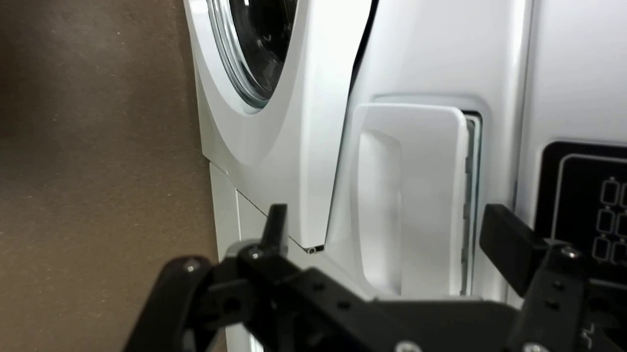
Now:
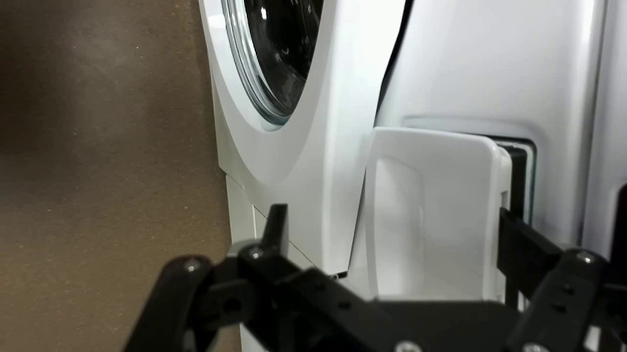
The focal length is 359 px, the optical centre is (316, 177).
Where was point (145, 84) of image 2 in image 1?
[127, 70]
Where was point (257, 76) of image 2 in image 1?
[239, 61]
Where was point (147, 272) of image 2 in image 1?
[130, 259]
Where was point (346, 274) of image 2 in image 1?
[323, 247]
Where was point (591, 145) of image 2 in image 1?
[524, 115]
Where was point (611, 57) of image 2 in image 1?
[539, 38]
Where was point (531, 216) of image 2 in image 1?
[478, 181]
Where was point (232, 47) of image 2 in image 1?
[215, 32]
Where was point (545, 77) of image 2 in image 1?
[489, 56]
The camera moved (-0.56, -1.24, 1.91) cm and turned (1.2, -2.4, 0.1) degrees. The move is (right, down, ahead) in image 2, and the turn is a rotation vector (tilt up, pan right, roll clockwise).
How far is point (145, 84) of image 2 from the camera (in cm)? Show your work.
Match in image 1: (127, 70)
Lens distortion: small
With the camera's turn undone = (127, 70) rotated by (-1.2, 2.4, -0.1) degrees = (147, 81)
Disparity in y = 81 − 84 = -3 px, too small to triangulate
Depth by eye ≈ 78.8 cm
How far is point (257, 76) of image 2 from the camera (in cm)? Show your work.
Match in image 1: (239, 61)
Lens distortion: small
With the camera's turn undone = (239, 61) rotated by (-1.2, 2.4, -0.1) degrees = (255, 70)
Disparity in y = 70 − 76 = -6 px, too small to triangulate
Depth by eye ≈ 49.2 cm
